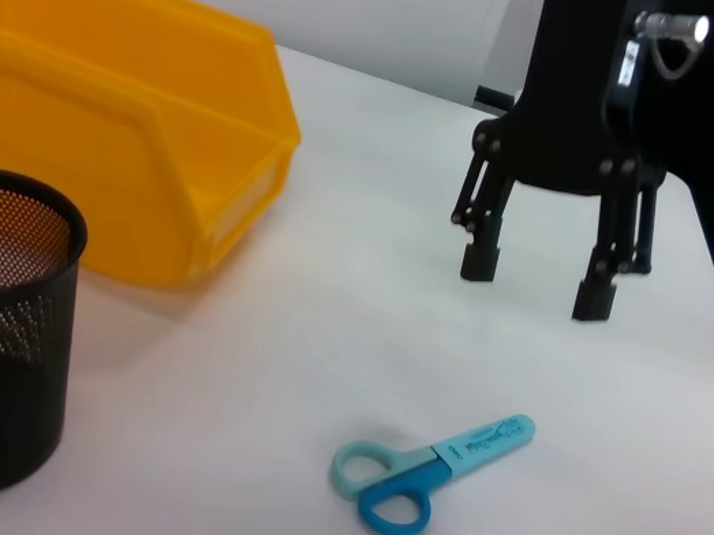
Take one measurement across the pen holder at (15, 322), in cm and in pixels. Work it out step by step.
Real size: about 12.4 cm
Edge pixels: (15, 174), (15, 483)
Size in pixels = 483 - 174 = 309 px
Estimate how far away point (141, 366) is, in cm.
41.2
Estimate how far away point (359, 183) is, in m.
0.626
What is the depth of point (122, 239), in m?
0.436
